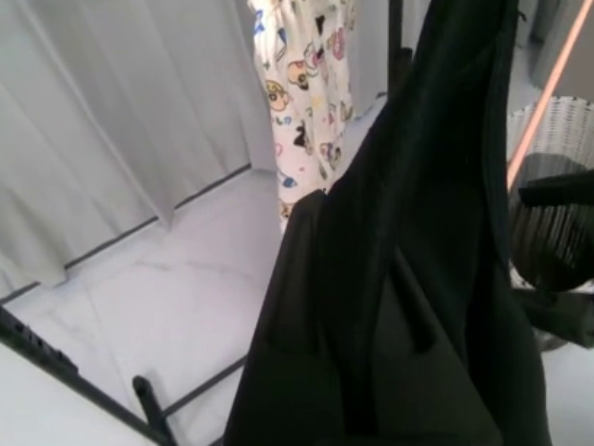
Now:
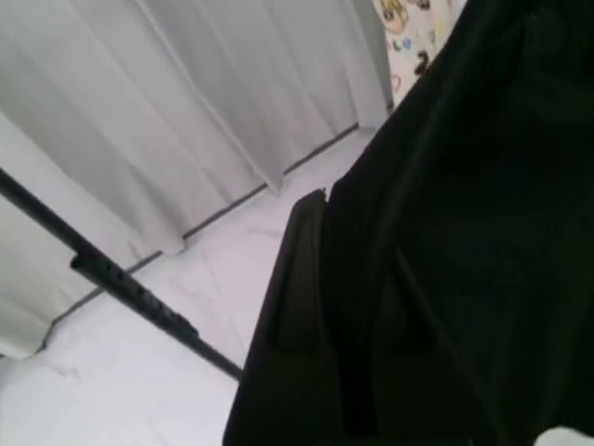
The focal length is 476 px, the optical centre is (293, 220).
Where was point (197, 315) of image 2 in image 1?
[76, 351]
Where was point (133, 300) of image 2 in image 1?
[10, 338]
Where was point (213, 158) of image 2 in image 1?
[102, 188]
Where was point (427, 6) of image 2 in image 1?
[306, 87]
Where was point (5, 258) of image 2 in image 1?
out of view
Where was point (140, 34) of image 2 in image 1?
[33, 60]
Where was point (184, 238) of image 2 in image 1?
[65, 268]
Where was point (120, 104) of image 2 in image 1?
[4, 127]
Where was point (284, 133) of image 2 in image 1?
[177, 168]
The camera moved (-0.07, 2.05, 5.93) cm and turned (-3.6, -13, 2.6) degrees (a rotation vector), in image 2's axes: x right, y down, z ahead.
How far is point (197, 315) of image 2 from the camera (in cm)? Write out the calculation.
In image 1: (76, 351)
Lens distortion: small
With the camera's turn undone = (76, 351) rotated by (3.6, 13, -2.6) degrees = (203, 318)
Disparity in x = 203 - 197 = 6 px, too small to triangulate
Depth: about 142.4 cm
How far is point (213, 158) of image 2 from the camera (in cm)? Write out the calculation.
In image 1: (102, 188)
Lens distortion: small
With the camera's turn undone = (102, 188) rotated by (3.6, 13, -2.6) degrees = (216, 166)
Disparity in y = 166 - 158 = 8 px, too small to triangulate
Depth: about 150.0 cm
